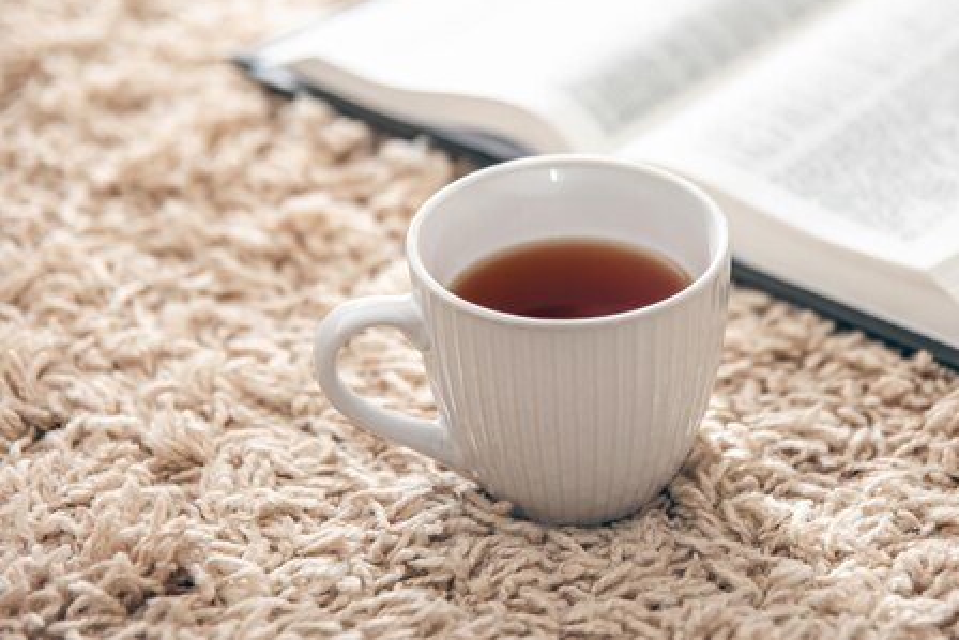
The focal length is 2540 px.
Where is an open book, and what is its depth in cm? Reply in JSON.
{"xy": [833, 99], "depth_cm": 87.6}
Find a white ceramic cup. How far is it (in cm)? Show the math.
Position in the image: (551, 371)
Edges: (414, 448), (718, 208)
Apparent size = sqrt((718 - 414)**2 + (448 - 208)**2) = 387 px
True size ~ 10.7 cm
Depth = focal length * true size / apparent size = 2540 * 10.7 / 387 = 70.2 cm
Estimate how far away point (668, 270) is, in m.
0.731
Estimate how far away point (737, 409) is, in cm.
78.3
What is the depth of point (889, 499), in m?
0.744
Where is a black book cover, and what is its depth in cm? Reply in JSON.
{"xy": [782, 287], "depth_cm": 82.0}
